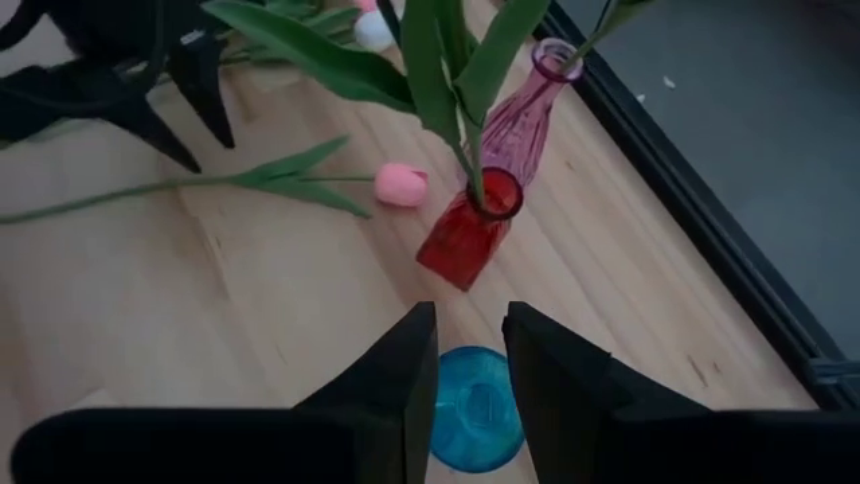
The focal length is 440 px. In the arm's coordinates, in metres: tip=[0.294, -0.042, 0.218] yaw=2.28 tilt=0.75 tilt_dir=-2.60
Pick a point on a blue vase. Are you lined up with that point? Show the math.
Blue vase: at (476, 409)
Spot straight below the gripper: (401, 385)
Offset right in the picture ≈ 0.035 m
Offset up in the picture ≈ -0.018 m
Picture right, in the arm's axes = (cos(yaw), sin(yaw)) = (cos(2.28), sin(2.28)) = (-0.651, 0.759)
Picture up, in the arm's axes = (-sin(yaw), cos(yaw)) = (-0.759, -0.651)
Move = offset right × picture right + offset up × picture up = 0.035 × (-0.651, 0.759) + (-0.018) × (-0.759, -0.651) = (-0.009, 0.038) m
New position = tip + move = (0.294, -0.042) + (-0.009, 0.038) = (0.285, -0.004) m
Length of the move = √((-0.009)² + 0.038²) = 0.039 m
Lined up (within 0.02 m)? 0.039 ≥ 0.02, so no
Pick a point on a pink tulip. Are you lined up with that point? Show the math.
Pink tulip: at (401, 184)
Spot straight below the gripper: (401, 385)
Offset right in the picture ≈ -0.006 m
Offset up in the picture ≈ 0.156 m
Picture right, in the arm's axes = (cos(yaw), sin(yaw)) = (cos(2.28), sin(2.28)) = (-0.651, 0.759)
Picture up, in the arm's axes = (-sin(yaw), cos(yaw)) = (-0.759, -0.651)
Move = offset right × picture right + offset up × picture up = -0.006 × (-0.651, 0.759) + 0.156 × (-0.759, -0.651) = (-0.114, -0.106) m
New position = tip + move = (0.294, -0.042) + (-0.114, -0.106) = (0.180, -0.148) m
Length of the move = √((-0.114)² + (-0.106)²) = 0.156 m
Lined up (within 0.02 m)? 0.156 ≥ 0.02, so no
